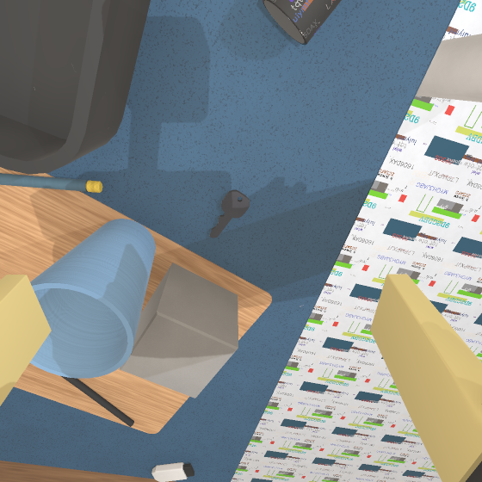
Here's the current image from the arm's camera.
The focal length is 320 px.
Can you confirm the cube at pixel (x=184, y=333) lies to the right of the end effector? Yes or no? no
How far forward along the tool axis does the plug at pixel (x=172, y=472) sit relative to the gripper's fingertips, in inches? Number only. 4.4
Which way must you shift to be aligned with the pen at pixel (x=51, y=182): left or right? left
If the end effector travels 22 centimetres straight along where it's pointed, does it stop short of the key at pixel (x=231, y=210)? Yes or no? no
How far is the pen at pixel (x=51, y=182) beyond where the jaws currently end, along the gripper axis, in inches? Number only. 5.3
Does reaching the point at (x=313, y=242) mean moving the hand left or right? right
